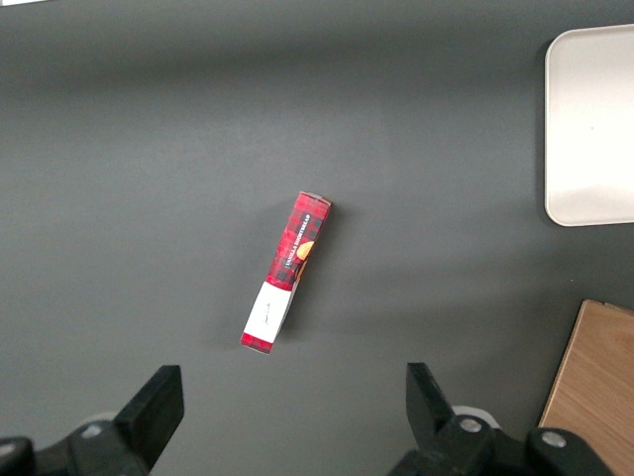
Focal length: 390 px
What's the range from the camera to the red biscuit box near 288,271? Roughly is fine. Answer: 483 mm
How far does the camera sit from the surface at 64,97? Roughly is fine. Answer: 542 mm
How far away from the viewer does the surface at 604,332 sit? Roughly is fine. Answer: 509 mm
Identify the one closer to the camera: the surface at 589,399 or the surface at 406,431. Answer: the surface at 589,399
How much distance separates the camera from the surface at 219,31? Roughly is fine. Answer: 527 mm
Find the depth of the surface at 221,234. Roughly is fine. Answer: 562 mm
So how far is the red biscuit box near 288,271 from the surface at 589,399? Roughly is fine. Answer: 439 mm
